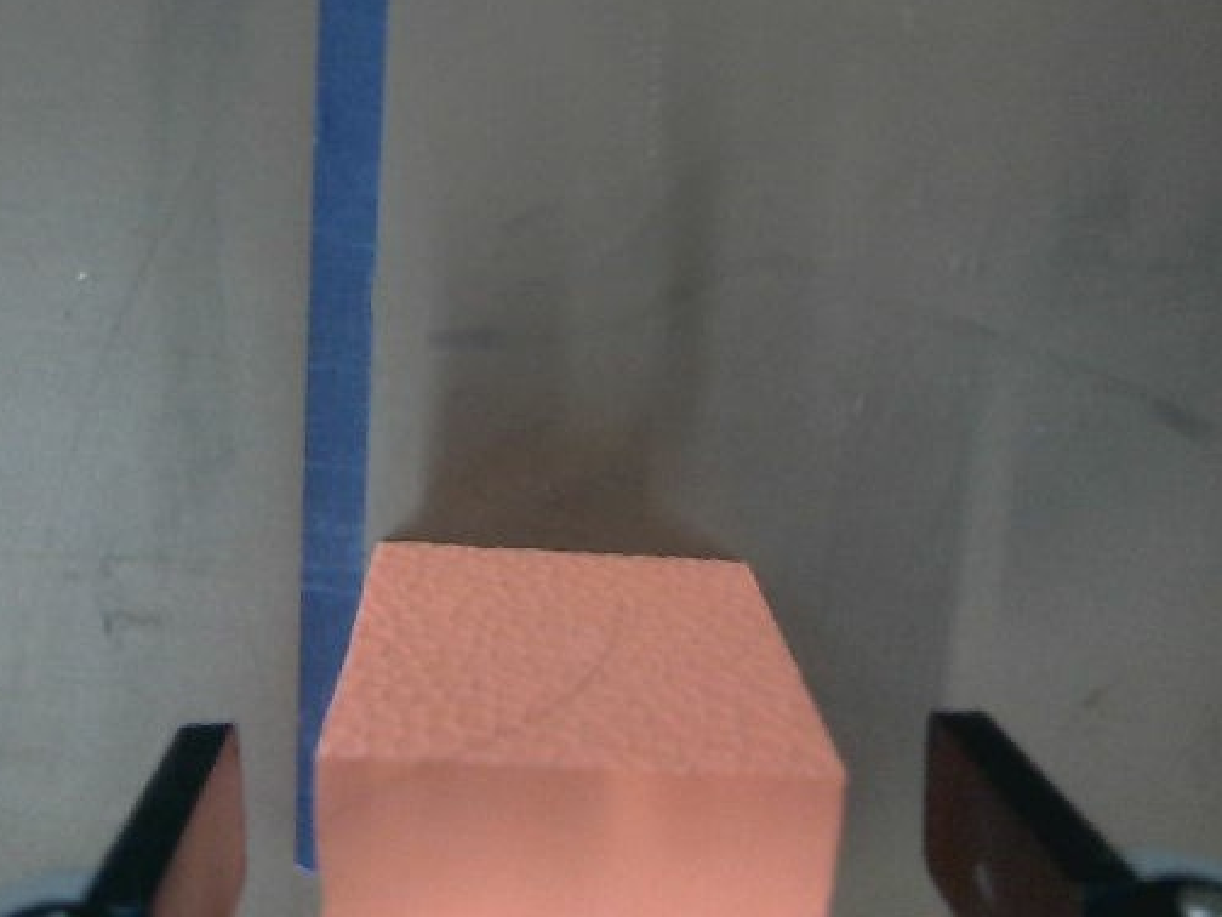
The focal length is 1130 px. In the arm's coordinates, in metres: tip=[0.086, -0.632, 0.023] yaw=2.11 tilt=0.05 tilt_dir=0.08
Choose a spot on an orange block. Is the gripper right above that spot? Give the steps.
Orange block: pixel (566, 733)
Spot straight below the gripper: (576, 744)
Error right in the picture ~ -0.003 m
Error up in the picture ~ 0.017 m
Picture right, in the arm's axes = (cos(yaw), sin(yaw)) = (cos(2.11), sin(2.11)) = (-0.513, 0.858)
Picture up, in the arm's axes = (-sin(yaw), cos(yaw)) = (-0.858, -0.513)
Move = error right * picture right + error up * picture up = -0.003 * (-0.513, 0.858) + 0.017 * (-0.858, -0.513) = (-0.013, -0.011) m
Goal = tip + move = (0.086, -0.632) + (-0.013, -0.011) = (0.073, -0.643) m
Length of the move = sqrt((-0.013)**2 + (-0.011)**2) = 0.017 m
Lined up (within 0.02 m)? 0.017 < 0.02, so yes
